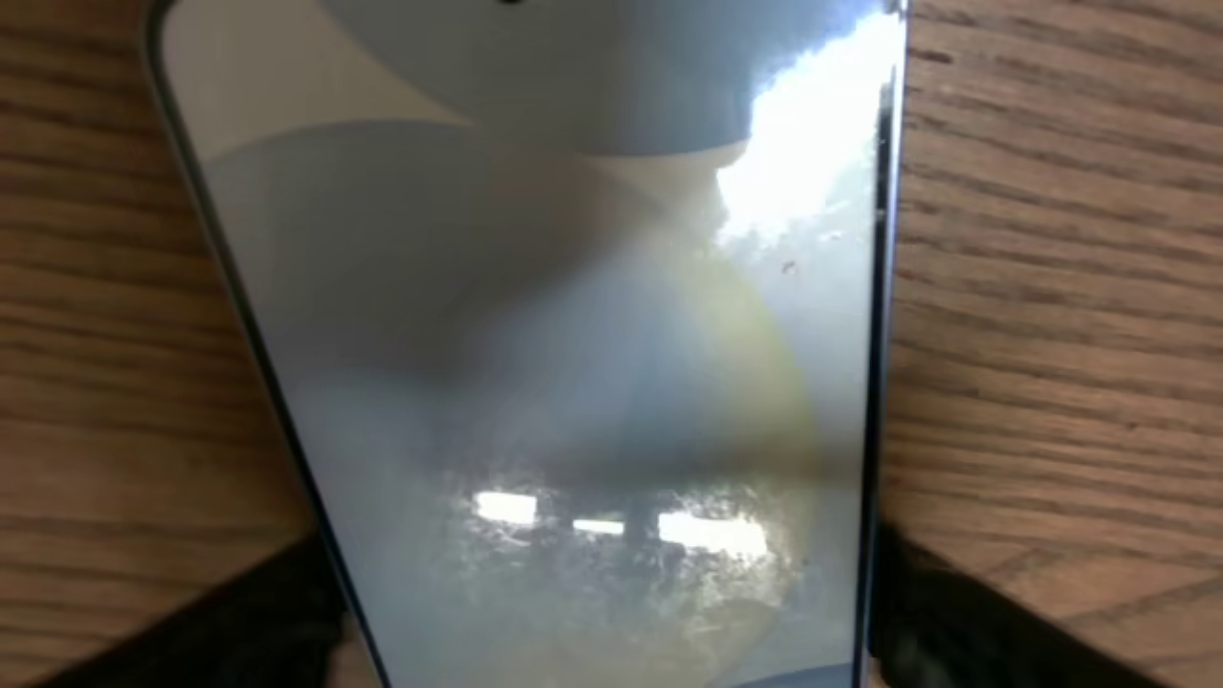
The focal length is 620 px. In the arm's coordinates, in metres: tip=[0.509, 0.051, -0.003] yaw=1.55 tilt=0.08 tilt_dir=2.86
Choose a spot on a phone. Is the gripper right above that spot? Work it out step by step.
Phone: pixel (545, 197)
Where the gripper would land: (607, 564)
Gap right in the picture ≈ -0.007 m
Gap up in the picture ≈ 0.057 m
Picture right, in the arm's axes = (cos(yaw), sin(yaw)) = (cos(1.55), sin(1.55)) = (0.021, 1.000)
Picture up, in the arm's axes = (-sin(yaw), cos(yaw)) = (-1.000, 0.021)
Move = gap right × picture right + gap up × picture up = -0.007 × (0.021, 1.000) + 0.057 × (-1.000, 0.021) = (-0.057, -0.006) m
Goal = tip + move = (0.509, 0.051) + (-0.057, -0.006) = (0.452, 0.045) m
Length of the move = √((-0.057)² + (-0.006)²) = 0.057 m
Lined up (within 0.02 m)? 0.057 ≥ 0.02, so no
